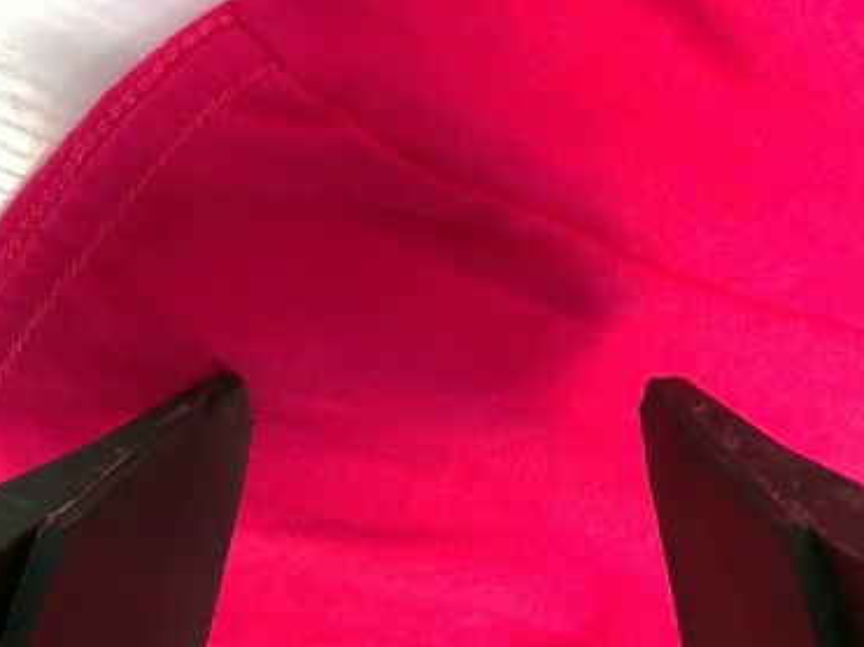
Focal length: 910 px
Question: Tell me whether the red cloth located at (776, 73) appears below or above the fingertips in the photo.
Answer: above

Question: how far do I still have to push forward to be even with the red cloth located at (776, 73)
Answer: 3.6 centimeters

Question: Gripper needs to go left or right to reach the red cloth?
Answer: right

